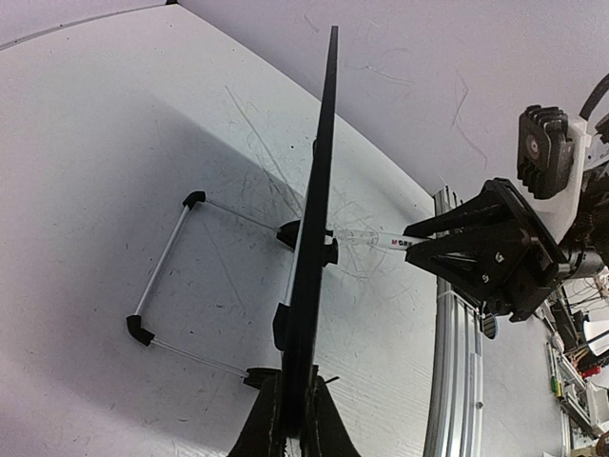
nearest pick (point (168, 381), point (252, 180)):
point (168, 381)
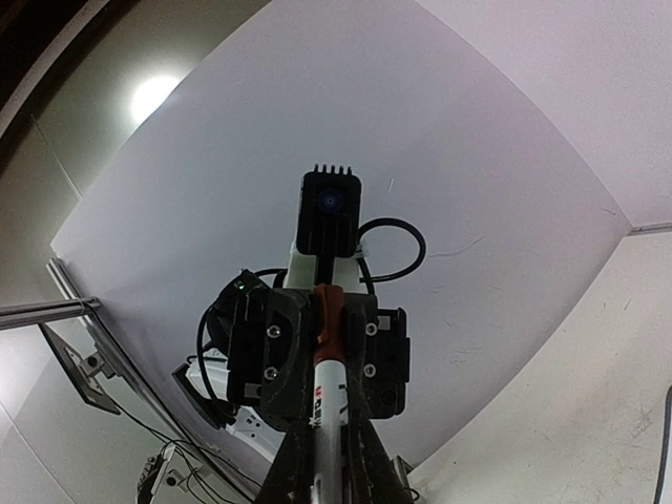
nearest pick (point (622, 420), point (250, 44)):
point (622, 420)
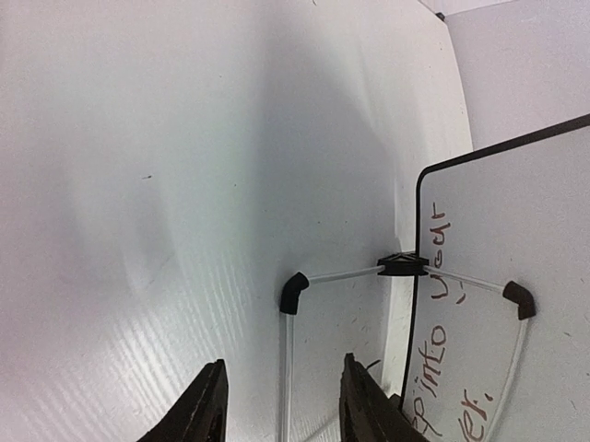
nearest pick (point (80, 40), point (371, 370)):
point (80, 40)
